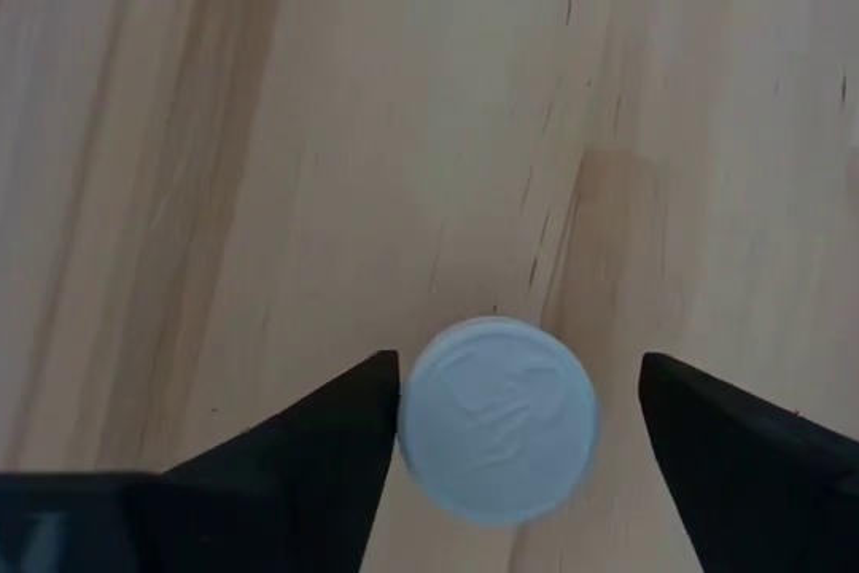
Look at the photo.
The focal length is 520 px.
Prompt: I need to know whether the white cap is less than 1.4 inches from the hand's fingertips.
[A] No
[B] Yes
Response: B

